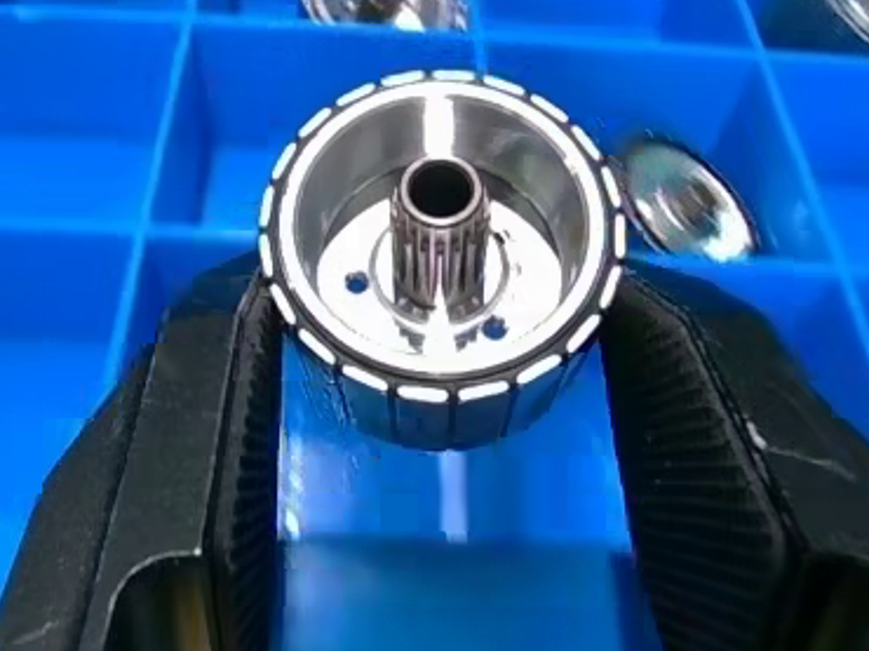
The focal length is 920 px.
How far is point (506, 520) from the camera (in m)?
0.146
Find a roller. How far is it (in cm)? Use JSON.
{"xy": [442, 257], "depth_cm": 8.6}
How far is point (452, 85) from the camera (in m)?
0.099
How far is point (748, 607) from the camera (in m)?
0.062
